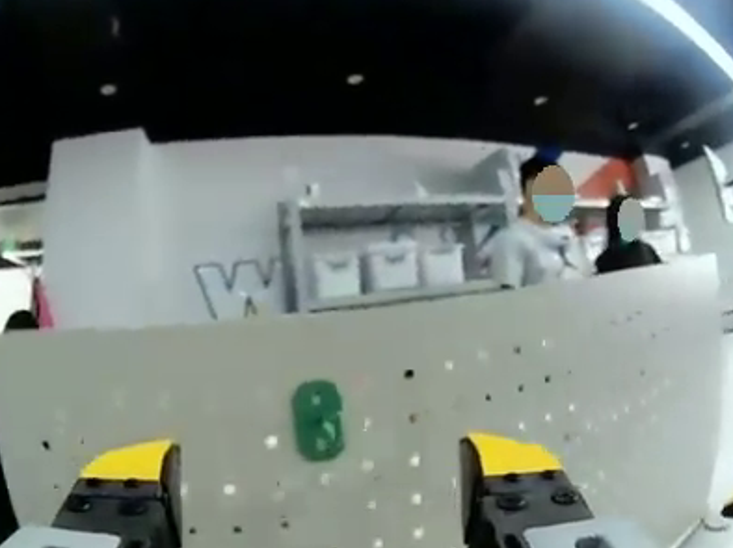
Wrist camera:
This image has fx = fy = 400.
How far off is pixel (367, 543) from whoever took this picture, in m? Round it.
0.19 metres
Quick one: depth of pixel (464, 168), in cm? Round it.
314 centimetres
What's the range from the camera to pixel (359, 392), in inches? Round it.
8 inches
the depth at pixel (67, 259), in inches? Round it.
80 inches
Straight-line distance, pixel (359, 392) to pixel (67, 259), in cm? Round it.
265 centimetres
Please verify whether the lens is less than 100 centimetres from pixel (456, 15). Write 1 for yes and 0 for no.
0
